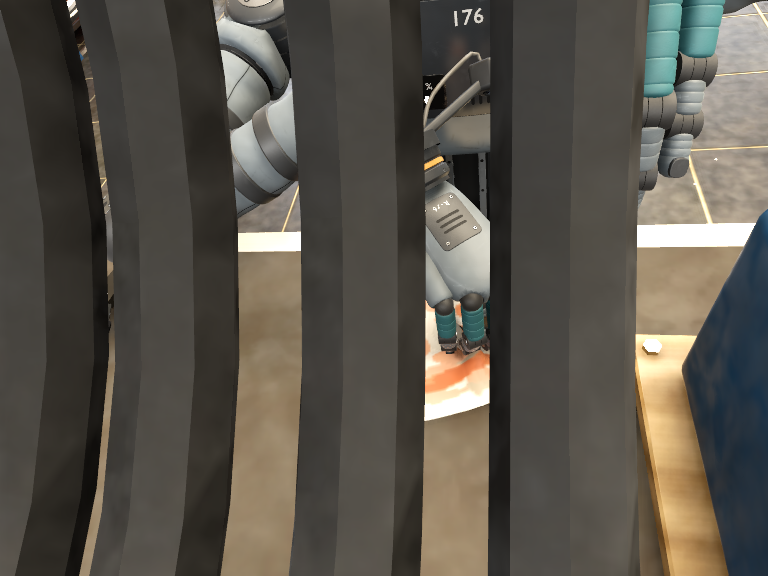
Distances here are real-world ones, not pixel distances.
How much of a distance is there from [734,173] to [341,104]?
2032mm

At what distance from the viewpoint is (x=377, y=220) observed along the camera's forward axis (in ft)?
0.52

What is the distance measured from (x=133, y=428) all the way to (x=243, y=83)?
432mm

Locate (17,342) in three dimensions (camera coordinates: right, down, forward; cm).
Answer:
(-13.2, 2.0, 18.9)

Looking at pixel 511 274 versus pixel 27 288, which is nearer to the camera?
pixel 511 274

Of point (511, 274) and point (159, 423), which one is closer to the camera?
point (511, 274)

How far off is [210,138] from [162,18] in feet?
0.12

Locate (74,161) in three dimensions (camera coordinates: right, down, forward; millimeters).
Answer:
(-116, -47, 196)

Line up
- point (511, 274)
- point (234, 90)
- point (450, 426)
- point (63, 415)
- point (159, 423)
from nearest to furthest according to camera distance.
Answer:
1. point (511, 274)
2. point (159, 423)
3. point (63, 415)
4. point (450, 426)
5. point (234, 90)

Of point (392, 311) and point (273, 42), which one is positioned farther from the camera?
point (273, 42)

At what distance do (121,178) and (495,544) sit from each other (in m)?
0.17

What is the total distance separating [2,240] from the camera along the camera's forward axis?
0.613ft

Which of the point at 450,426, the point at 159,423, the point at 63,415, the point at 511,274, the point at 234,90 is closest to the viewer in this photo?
the point at 511,274

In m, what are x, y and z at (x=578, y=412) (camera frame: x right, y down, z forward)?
(0.054, 0.034, 0.145)

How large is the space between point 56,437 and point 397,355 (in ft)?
0.43

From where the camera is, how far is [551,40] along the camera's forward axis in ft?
0.45

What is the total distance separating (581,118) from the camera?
139 mm

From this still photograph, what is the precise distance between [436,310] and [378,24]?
0.25 meters

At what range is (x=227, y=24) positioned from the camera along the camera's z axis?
0.52 meters

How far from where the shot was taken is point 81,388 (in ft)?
0.66

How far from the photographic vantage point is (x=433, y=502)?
1.290 feet

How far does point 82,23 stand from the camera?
6.60 inches

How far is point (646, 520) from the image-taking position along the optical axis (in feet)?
1.19
